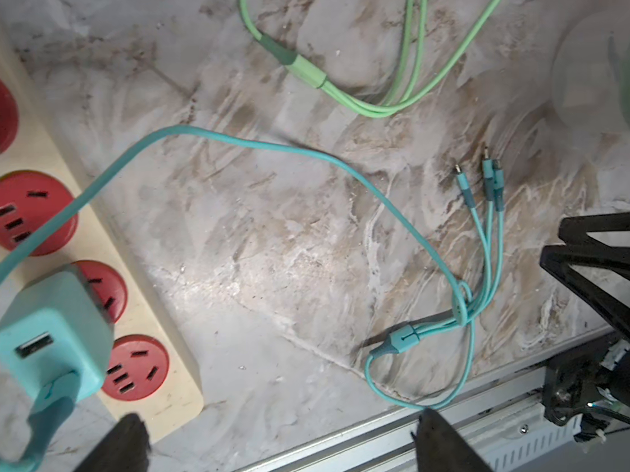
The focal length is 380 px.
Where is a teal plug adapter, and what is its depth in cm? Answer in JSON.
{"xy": [50, 339], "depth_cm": 14.1}
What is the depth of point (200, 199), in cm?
22.2
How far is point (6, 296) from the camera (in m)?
0.20
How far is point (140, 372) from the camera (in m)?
0.20
